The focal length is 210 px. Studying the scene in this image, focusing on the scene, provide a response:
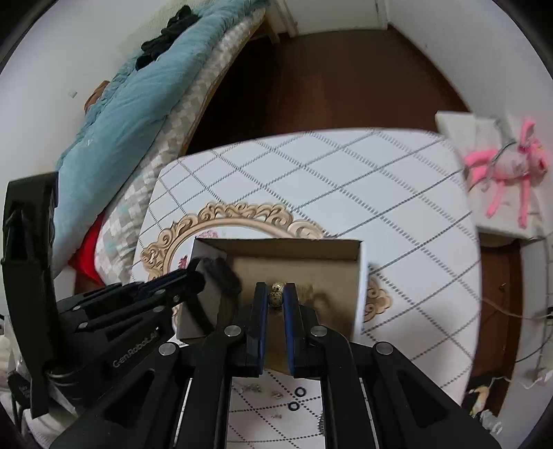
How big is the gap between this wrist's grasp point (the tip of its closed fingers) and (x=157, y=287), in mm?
93

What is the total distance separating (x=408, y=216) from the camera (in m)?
0.220

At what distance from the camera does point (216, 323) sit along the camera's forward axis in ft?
0.834

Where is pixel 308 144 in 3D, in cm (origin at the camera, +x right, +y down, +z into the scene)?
(5.1, -13.6, 30.0)

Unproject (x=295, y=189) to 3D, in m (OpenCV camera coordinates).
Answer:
(0.028, -0.061, 0.283)

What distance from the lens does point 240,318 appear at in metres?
0.089

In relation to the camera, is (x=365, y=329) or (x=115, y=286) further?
(x=365, y=329)

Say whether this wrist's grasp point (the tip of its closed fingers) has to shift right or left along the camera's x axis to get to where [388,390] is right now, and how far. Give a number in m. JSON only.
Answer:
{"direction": "right", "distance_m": 0.033}

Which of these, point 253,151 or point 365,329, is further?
point 253,151

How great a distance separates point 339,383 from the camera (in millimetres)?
50

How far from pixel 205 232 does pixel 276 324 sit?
17.4cm

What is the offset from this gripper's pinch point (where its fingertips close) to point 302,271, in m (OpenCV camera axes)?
(0.030, 0.006, 0.112)

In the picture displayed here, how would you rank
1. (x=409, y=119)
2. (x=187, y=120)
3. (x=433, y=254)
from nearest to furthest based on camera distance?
(x=433, y=254), (x=187, y=120), (x=409, y=119)

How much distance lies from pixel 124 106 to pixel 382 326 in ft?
2.201

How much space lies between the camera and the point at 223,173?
341 mm

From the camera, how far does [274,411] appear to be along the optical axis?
0.648ft

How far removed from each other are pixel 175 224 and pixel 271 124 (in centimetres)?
83.9

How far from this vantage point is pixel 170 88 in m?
0.424

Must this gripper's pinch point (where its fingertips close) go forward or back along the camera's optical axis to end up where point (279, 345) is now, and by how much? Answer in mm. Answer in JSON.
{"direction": "forward", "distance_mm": 86}

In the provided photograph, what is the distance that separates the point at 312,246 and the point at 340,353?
15.0 centimetres

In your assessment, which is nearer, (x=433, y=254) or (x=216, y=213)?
(x=433, y=254)

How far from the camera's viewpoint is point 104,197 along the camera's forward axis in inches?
14.74

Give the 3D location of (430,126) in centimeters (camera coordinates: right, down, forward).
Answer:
(70.5, -49.0, 68.2)

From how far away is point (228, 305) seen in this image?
260mm

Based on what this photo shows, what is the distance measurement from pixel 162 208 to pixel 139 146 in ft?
0.656

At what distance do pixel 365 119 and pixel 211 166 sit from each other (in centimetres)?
79.6

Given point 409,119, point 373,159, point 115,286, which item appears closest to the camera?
point 115,286
